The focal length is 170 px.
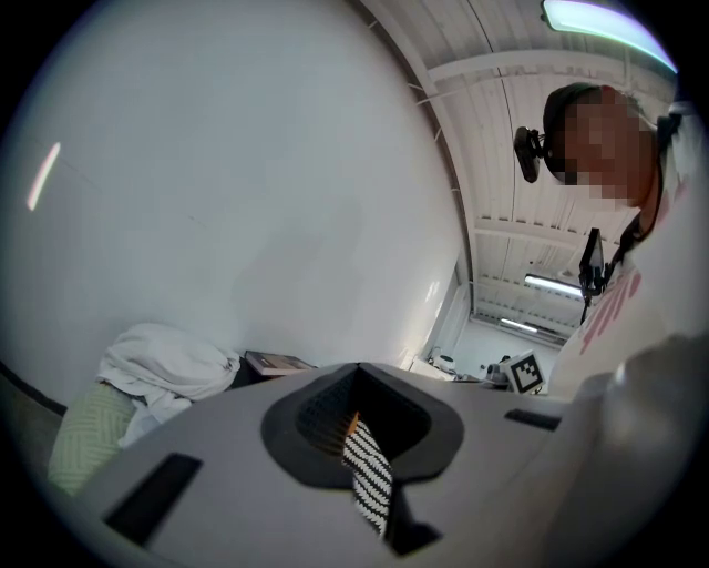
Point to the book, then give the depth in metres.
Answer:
[278,363], 0.526 metres

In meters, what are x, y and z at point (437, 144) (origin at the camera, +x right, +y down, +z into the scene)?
(0.723, -1.212, 1.129)

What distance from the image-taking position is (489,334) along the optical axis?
4180 mm

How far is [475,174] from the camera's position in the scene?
1.331m

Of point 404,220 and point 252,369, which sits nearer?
point 252,369

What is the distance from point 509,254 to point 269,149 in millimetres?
3204

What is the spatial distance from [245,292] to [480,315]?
606.0 cm

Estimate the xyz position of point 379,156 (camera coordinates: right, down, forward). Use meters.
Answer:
(0.128, -0.649, 0.737)

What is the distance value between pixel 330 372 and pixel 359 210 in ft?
2.475

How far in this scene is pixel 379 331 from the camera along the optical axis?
3.597 feet

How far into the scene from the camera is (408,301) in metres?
1.288

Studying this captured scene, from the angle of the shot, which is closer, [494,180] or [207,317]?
[207,317]

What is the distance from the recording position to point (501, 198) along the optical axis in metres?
1.388

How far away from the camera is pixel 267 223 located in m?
0.492

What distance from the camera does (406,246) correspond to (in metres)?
1.087

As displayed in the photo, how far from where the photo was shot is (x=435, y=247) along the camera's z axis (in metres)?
1.454

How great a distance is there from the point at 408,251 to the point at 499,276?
10.067 ft
